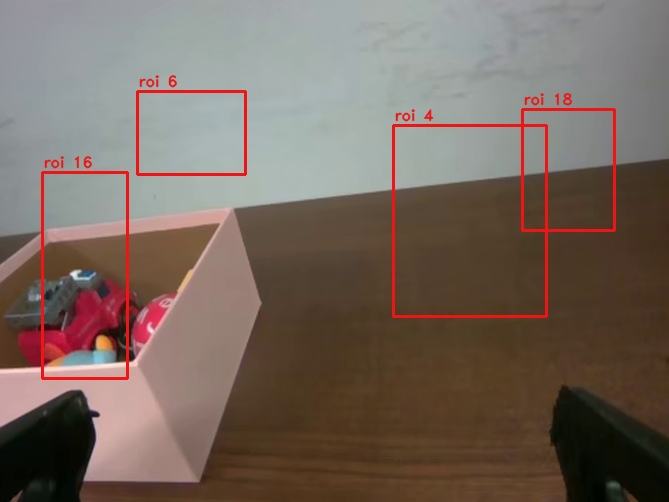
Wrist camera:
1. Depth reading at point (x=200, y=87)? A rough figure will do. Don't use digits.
Fifty-eight centimetres
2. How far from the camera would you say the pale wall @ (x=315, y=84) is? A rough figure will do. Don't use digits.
Fifty-seven centimetres
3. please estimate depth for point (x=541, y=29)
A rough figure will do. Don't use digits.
Fifty-one centimetres
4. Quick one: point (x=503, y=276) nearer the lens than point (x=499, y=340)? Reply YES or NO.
NO
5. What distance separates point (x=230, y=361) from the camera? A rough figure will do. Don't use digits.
Thirty-five centimetres
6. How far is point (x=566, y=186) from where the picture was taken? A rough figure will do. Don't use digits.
Fifty-five centimetres
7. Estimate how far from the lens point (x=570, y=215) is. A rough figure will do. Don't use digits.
Forty-nine centimetres
